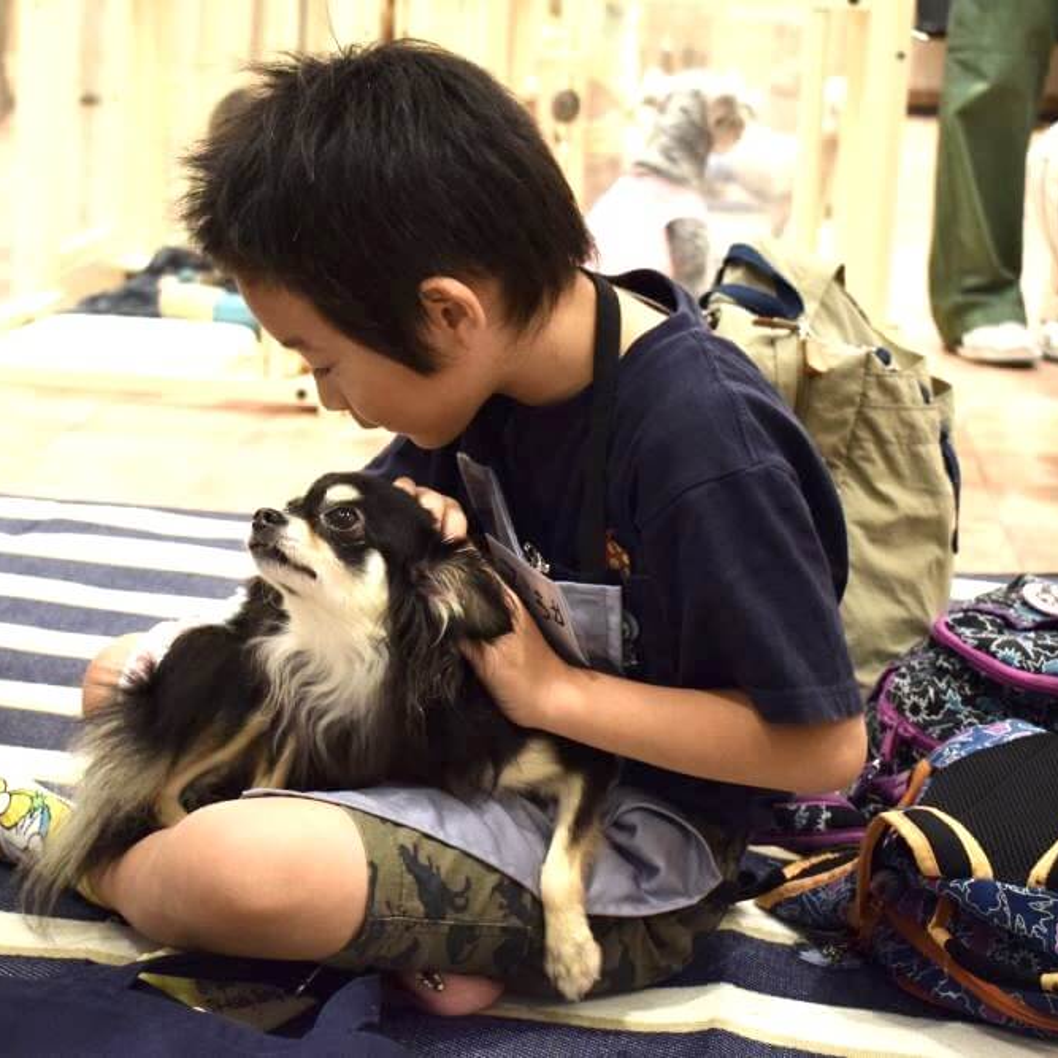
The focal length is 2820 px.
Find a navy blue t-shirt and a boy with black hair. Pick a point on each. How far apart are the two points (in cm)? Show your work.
Navy blue t-shirt: pixel (687, 524), depth ≈ 151.9 cm
Boy with black hair: pixel (567, 430), depth ≈ 160.0 cm
Difference across the image ≈ 7.8 cm
Depth difference = 160.0 − 151.9 = 8.1 cm
Straight-line distance = √(difference across the image² + depth difference²) = √(7.8² + 8.1²) = 11.2 cm
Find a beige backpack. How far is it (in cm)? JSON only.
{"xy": [855, 437], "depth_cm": 199.8}
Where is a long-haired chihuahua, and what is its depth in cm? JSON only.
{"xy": [335, 703], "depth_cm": 162.9}
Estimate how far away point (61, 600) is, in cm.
224.6
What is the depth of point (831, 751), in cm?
155.1
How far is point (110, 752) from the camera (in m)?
1.691
